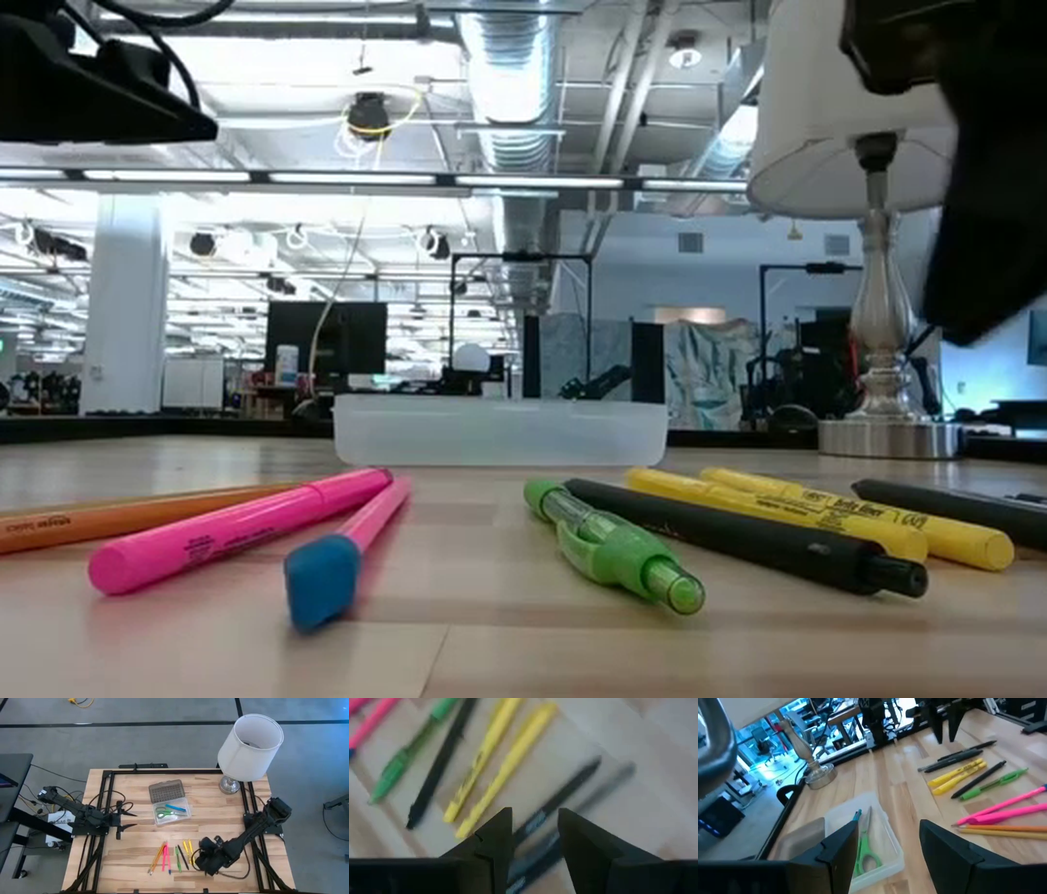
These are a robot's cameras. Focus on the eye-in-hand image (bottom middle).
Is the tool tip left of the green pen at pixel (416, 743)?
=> No
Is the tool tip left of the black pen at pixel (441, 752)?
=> No
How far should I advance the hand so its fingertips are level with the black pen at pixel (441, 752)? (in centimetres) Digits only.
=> 8.2
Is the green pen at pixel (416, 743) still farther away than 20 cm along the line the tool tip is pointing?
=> No
